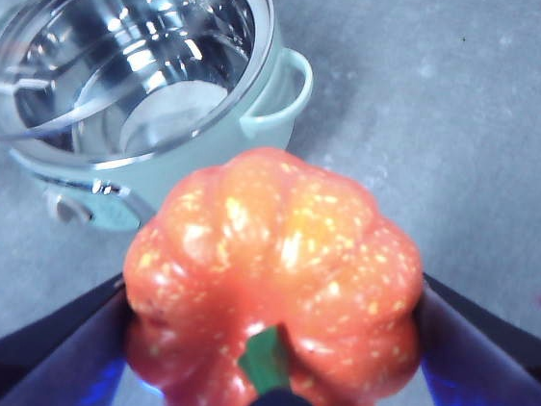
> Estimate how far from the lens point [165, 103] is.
467 mm
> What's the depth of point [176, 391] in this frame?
109 mm
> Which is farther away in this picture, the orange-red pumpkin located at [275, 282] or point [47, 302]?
Point [47, 302]
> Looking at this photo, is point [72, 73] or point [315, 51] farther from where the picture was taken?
Point [315, 51]
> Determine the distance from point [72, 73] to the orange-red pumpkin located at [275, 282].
403 mm
